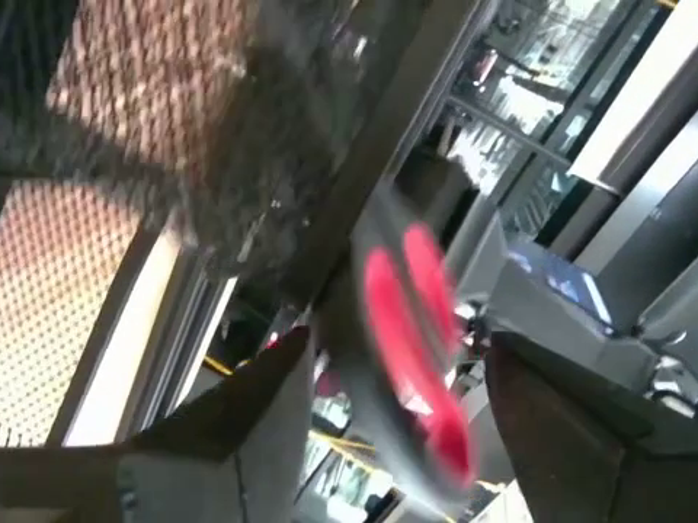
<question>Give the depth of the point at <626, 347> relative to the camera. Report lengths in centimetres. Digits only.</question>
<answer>38</answer>
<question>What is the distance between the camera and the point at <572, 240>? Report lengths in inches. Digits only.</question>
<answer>130</answer>
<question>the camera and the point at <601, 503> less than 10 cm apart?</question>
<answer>Yes</answer>
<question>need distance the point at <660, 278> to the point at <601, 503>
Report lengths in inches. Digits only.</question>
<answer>145</answer>
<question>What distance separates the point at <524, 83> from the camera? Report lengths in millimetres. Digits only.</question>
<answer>3404</answer>
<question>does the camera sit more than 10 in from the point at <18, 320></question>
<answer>No</answer>
